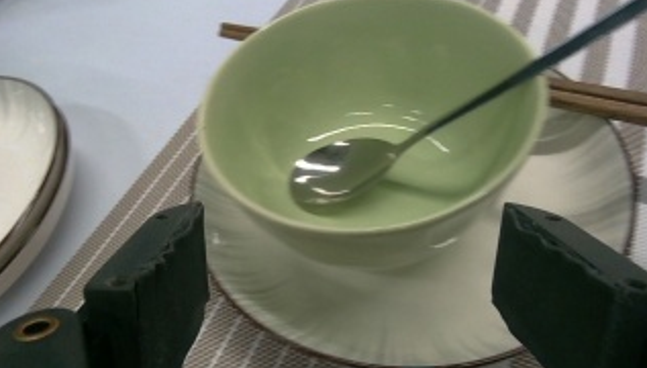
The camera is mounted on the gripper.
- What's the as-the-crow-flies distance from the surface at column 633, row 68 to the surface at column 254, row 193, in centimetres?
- I get 21.9 cm.
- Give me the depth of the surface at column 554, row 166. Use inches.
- Depth: 7.9 in.
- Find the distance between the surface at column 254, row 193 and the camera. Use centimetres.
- The camera is 18.1 cm from the surface at column 254, row 193.
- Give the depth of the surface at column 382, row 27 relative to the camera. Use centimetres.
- Looks like 20.1 cm.
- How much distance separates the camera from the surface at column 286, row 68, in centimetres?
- It's roughly 20.2 cm from the lens.
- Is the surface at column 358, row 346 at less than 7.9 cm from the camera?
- no
